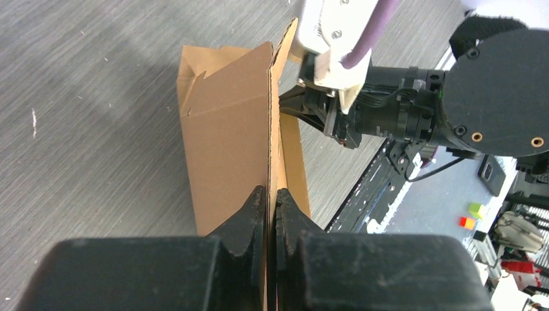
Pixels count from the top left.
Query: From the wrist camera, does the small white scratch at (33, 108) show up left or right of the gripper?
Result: left
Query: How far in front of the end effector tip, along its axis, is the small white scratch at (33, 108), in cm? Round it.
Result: 10 cm
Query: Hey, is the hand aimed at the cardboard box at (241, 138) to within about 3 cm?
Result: yes
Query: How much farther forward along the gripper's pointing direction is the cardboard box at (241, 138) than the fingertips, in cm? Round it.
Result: 3 cm
